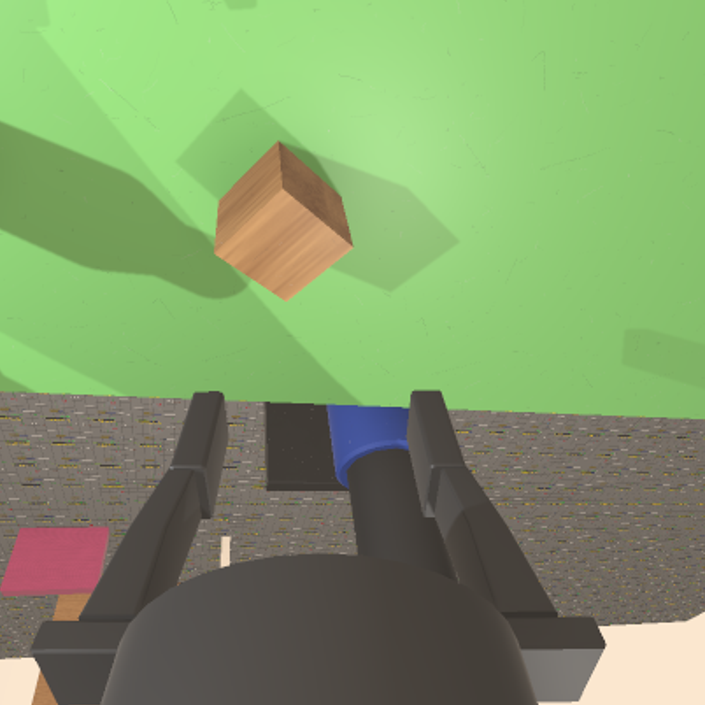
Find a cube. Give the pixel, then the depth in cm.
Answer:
(281, 223), 23.3 cm

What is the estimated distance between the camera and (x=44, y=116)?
22.4cm

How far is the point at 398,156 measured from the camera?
26.8 centimetres

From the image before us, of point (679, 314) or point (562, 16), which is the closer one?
point (562, 16)

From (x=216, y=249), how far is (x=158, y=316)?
0.361 ft

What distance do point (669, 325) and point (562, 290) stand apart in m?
0.109

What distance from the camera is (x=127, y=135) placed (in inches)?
9.33

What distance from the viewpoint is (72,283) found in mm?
297

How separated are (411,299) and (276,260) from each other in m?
0.126

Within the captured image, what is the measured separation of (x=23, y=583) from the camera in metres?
2.251

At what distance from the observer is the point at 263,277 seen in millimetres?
255

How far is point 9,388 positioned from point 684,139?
1.502ft

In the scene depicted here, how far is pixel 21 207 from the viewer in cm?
25.6

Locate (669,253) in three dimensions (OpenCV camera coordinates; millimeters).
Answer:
(209, -68, 351)

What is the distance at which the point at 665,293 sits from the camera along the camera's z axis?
381mm

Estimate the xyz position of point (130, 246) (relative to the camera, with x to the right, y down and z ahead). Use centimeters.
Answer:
(-12.8, -6.2, 28.4)
